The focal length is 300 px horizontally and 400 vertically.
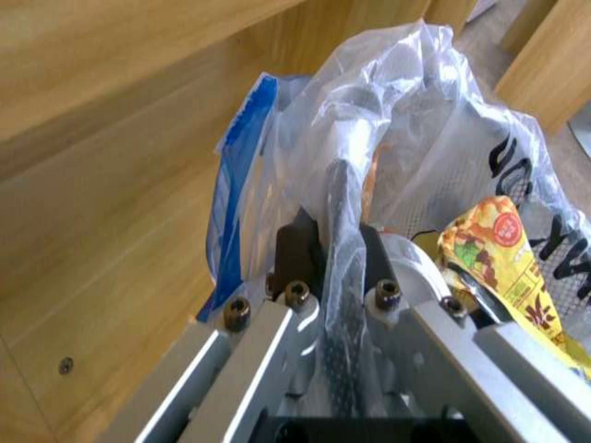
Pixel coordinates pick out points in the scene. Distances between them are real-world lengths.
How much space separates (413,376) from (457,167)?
17.4 cm

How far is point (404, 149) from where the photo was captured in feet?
0.702

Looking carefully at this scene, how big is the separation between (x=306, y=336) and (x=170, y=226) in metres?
0.391

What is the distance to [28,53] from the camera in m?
0.117

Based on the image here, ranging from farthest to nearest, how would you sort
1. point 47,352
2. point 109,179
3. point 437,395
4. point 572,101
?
point 572,101
point 109,179
point 47,352
point 437,395

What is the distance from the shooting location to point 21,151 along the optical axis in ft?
1.399

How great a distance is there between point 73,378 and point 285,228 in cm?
34.0

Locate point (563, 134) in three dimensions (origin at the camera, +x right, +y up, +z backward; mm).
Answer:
(1017, 253, -1117)

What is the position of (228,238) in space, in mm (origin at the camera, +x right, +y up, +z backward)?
(-39, -7, -179)

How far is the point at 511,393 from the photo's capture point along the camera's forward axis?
0.063 metres

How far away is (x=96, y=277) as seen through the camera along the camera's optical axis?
1.261 ft

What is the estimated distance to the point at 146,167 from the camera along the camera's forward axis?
1.549ft

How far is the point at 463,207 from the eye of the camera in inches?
9.06

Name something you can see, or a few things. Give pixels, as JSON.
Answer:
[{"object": "yellow printed wrapper", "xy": [498, 258]}]

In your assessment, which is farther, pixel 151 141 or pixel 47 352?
pixel 151 141

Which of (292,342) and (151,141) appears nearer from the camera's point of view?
(292,342)

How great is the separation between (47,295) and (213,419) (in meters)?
0.411

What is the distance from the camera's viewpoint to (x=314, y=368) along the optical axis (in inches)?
4.00
